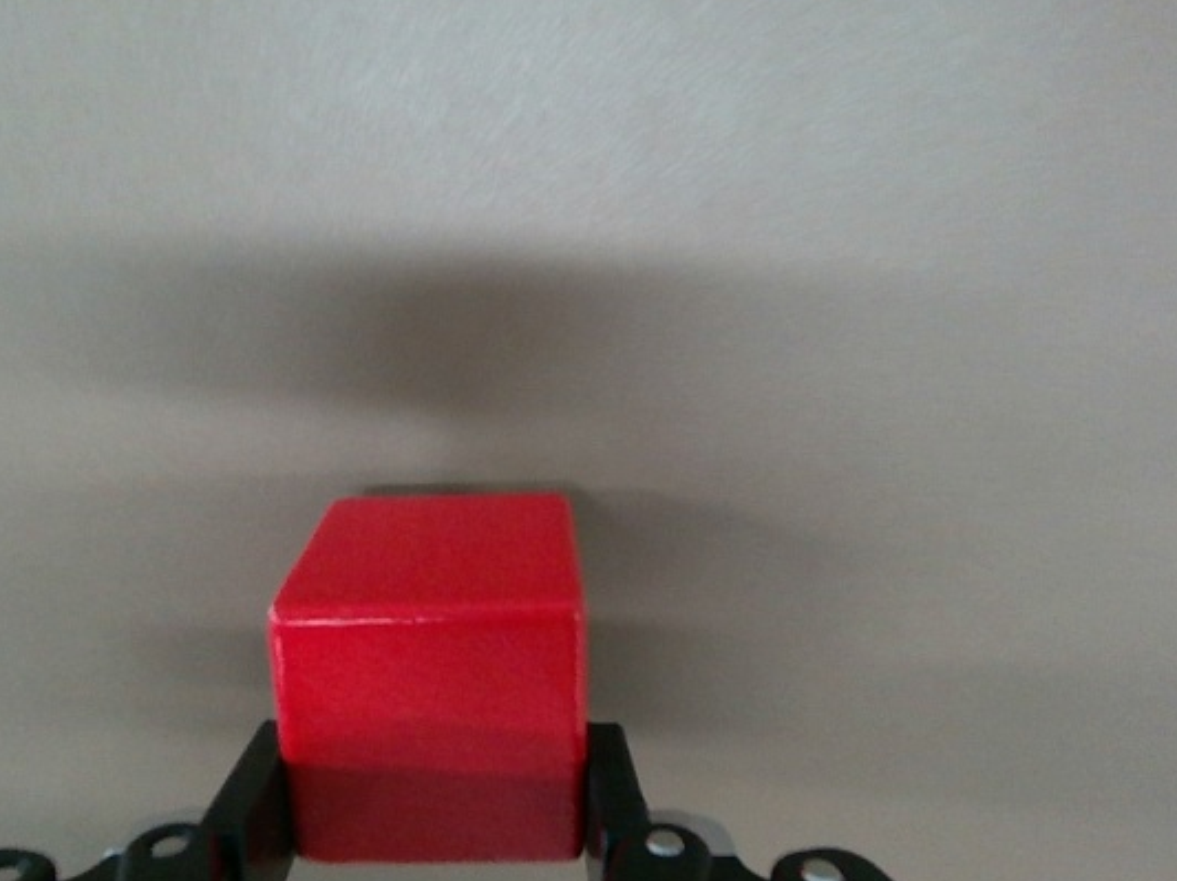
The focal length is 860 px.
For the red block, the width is 4.8cm.
